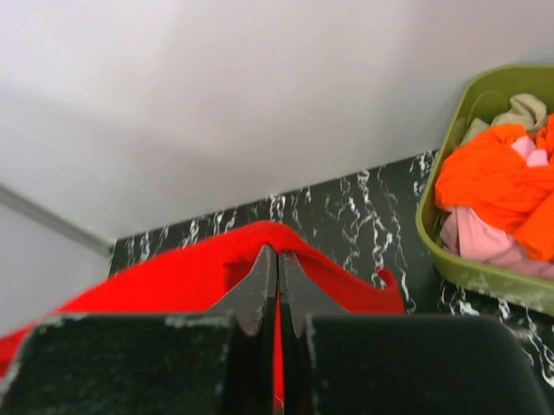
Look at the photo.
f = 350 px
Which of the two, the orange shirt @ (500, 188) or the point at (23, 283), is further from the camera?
the point at (23, 283)
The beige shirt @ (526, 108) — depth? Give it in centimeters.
58.7 cm
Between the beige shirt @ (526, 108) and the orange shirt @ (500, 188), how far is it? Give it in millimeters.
212 mm
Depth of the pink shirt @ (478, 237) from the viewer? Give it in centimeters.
49.9 cm
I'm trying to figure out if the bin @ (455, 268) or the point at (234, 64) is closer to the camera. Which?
the bin @ (455, 268)
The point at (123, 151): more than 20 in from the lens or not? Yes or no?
yes
